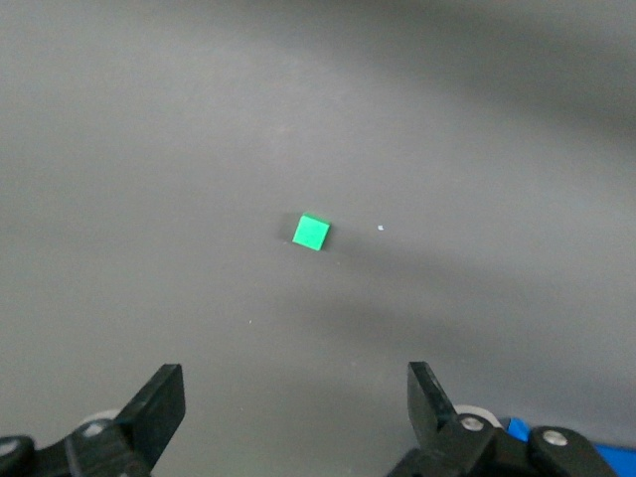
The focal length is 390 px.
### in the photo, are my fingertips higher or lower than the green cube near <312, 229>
lower

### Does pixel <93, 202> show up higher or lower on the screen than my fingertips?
higher

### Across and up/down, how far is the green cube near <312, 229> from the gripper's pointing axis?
left: 1 mm, up: 51 mm

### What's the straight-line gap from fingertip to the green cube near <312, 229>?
340 mm

